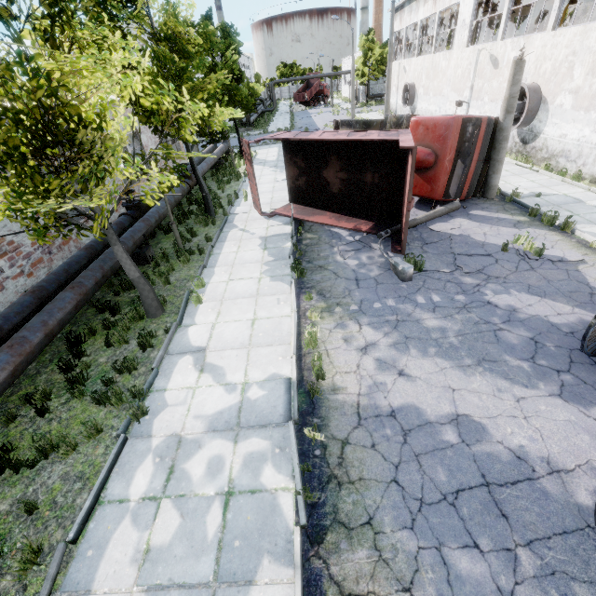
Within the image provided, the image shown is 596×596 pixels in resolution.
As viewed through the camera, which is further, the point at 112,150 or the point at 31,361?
the point at 31,361

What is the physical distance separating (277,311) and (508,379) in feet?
16.7

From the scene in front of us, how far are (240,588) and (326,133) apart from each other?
40.1ft

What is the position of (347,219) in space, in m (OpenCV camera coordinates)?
(1.99, -3.15, 11.93)

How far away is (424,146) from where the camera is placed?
36.6 feet

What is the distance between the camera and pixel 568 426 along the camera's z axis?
15.3 ft

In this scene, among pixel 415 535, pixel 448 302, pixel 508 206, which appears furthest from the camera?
pixel 508 206

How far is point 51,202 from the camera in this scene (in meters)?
4.42

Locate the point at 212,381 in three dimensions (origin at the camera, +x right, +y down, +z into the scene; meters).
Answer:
(-1.76, 1.72, 6.15)

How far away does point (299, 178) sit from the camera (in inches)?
520

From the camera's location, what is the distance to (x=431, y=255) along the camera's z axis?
923 centimetres

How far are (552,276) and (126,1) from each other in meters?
14.9

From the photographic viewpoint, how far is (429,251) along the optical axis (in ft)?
30.9

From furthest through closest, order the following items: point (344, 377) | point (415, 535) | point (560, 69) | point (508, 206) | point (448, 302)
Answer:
1. point (560, 69)
2. point (508, 206)
3. point (448, 302)
4. point (344, 377)
5. point (415, 535)

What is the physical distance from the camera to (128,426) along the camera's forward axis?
5457mm

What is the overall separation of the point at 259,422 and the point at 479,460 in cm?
347

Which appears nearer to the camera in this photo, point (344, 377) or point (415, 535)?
point (415, 535)

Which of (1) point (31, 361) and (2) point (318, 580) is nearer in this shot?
(2) point (318, 580)

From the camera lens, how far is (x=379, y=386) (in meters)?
5.63

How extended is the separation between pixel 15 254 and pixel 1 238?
0.57m

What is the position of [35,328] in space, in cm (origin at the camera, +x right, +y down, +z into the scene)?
(-547, 63, 621)

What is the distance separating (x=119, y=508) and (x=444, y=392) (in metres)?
5.55

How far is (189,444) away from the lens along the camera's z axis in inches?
200
